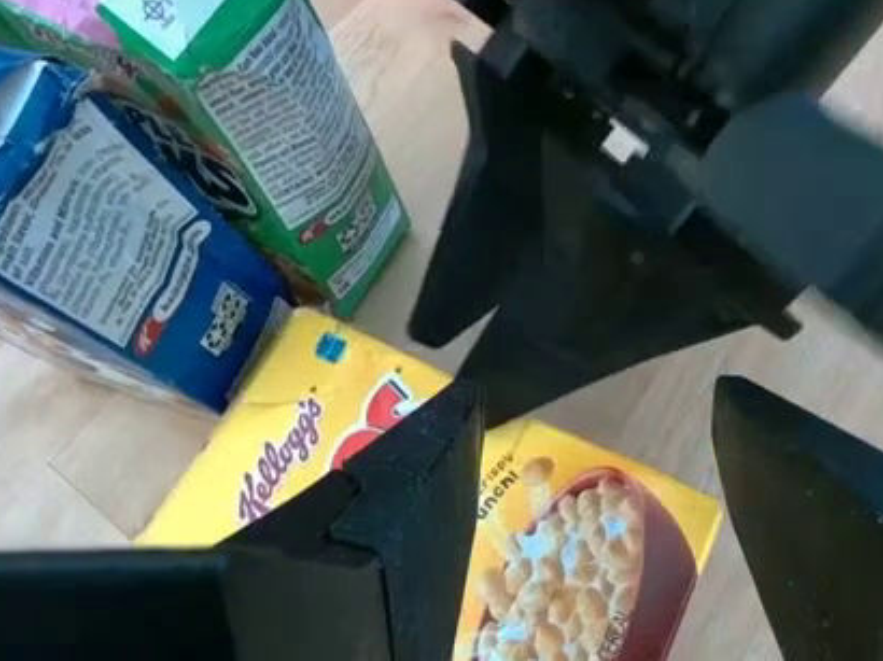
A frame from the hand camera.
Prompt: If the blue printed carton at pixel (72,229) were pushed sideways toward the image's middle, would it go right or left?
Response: right

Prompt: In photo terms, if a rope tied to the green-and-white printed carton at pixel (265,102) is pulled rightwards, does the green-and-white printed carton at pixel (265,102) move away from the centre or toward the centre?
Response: toward the centre

